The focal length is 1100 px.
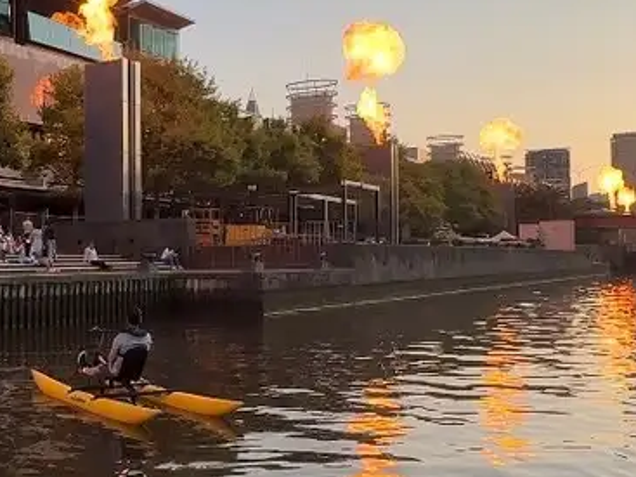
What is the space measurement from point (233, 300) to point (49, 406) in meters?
23.3

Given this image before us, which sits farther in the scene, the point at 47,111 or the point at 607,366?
the point at 47,111

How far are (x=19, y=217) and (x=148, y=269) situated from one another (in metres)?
22.9

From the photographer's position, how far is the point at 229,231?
173 ft

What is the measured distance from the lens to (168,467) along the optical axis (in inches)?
624

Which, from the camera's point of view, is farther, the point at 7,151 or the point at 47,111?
the point at 47,111

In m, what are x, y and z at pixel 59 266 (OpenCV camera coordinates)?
(-10.35, 1.12, 43.49)

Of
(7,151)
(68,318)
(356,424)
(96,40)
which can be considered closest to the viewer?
(356,424)

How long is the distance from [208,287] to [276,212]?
18.4 m

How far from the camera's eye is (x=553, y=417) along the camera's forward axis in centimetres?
2115

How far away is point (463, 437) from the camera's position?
61.2ft

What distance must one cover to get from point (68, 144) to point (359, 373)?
117ft

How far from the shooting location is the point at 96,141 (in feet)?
168

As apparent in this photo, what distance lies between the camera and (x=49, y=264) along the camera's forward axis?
42.0 meters

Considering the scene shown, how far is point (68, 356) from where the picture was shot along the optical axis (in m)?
30.3

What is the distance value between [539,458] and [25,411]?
30.5ft

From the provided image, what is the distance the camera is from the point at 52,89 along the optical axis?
2652 inches

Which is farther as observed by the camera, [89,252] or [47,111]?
[47,111]

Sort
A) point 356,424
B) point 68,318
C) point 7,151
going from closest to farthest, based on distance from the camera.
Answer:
point 356,424
point 68,318
point 7,151

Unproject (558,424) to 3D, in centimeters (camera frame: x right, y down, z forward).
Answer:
(420, 326, 2034)

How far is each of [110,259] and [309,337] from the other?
12385mm

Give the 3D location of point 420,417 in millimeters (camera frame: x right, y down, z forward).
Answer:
(1838, 3281, 20908)

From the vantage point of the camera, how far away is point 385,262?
60512 mm
